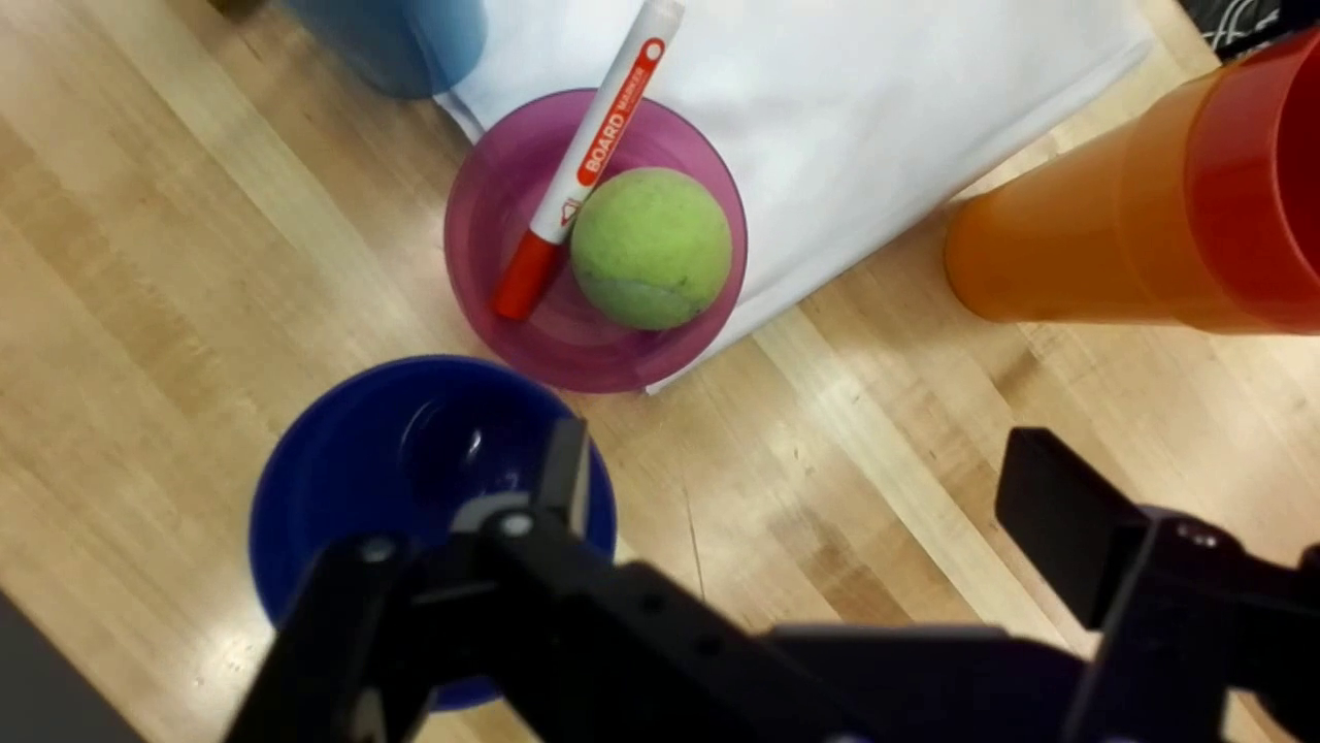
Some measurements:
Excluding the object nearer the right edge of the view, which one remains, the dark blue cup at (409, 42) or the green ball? the dark blue cup
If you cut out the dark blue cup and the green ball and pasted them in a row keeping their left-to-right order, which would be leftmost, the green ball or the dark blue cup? the dark blue cup
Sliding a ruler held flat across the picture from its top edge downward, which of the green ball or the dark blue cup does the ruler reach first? the dark blue cup
